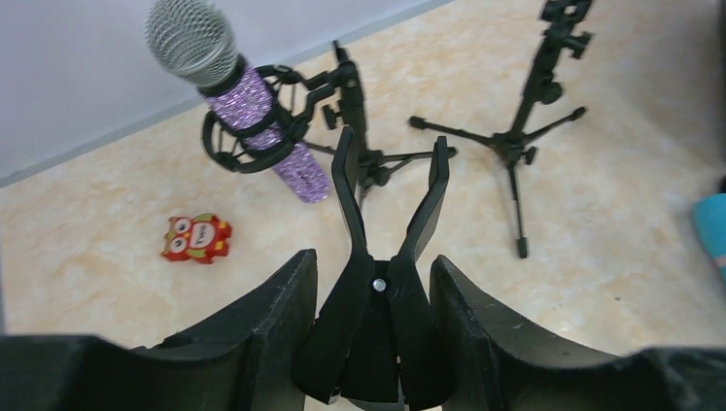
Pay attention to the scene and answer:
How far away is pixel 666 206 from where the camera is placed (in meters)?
0.46

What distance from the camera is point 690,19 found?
0.57 metres

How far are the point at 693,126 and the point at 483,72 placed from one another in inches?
10.26

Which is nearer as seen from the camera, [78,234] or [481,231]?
[481,231]

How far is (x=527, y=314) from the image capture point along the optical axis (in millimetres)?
419

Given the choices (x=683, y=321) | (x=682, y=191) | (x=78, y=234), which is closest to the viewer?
(x=683, y=321)

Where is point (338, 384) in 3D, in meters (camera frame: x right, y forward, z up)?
(-0.006, 0.105, -0.045)

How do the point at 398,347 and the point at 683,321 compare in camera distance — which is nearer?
the point at 398,347

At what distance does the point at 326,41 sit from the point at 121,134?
12.24 inches

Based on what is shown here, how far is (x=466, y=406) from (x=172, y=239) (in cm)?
44.6

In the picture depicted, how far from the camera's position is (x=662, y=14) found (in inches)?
22.84

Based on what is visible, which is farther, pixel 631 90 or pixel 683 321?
pixel 631 90

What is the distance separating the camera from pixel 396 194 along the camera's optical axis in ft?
1.61

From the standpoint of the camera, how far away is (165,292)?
46.2cm

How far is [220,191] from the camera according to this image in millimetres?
513

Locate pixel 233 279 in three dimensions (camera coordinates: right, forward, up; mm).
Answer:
(-142, 462, -81)

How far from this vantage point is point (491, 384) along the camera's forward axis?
0.07 metres

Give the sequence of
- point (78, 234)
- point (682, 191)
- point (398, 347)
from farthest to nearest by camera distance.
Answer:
point (78, 234) → point (682, 191) → point (398, 347)

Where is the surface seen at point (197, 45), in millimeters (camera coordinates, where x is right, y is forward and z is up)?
(-98, 250, 95)

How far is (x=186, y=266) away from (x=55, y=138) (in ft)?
0.90

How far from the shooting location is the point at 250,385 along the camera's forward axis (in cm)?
6.8

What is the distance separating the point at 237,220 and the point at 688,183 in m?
0.52

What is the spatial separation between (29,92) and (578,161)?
2.135 ft
